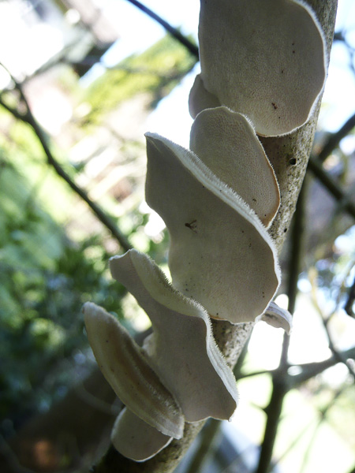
Prompt: Depth to the fungus cap located at column 211, row 236, please.
Response: About 138 millimeters

Prompt: I'd like the real length of the fungus cap located at column 211, row 236, please.
Response: About 50 millimeters

